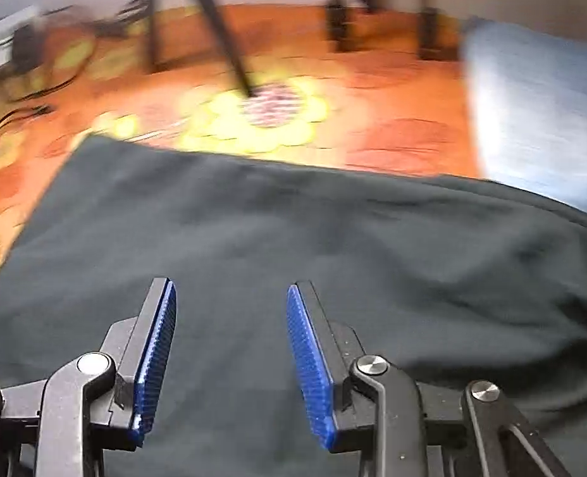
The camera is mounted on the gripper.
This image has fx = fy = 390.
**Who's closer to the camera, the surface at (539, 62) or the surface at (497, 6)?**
surface at (539, 62)

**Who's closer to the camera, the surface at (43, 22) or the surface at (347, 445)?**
surface at (347, 445)

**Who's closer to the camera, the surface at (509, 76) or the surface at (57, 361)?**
surface at (57, 361)

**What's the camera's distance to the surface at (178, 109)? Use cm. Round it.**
33

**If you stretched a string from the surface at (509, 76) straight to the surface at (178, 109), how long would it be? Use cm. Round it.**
29

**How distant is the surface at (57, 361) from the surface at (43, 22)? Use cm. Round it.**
52

